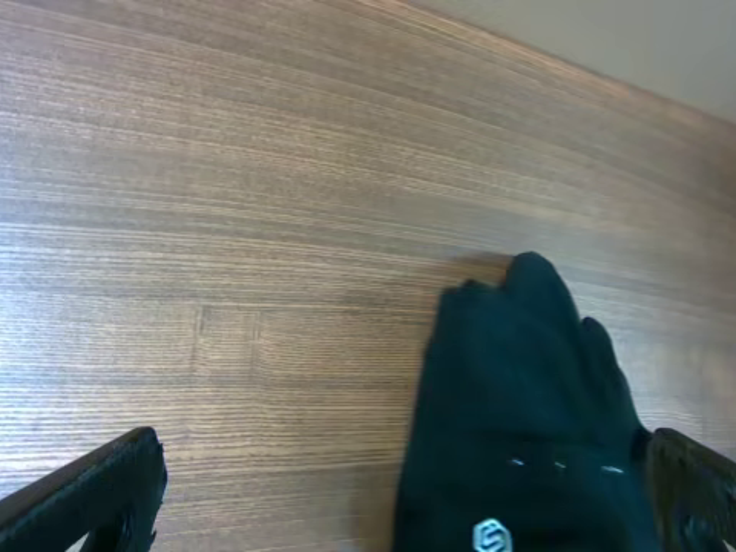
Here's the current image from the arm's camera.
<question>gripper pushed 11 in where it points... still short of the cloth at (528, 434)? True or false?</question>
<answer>false</answer>
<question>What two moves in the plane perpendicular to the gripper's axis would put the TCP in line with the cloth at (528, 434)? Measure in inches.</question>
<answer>Move the gripper 3.1 in to the right and 6.6 in down.</answer>
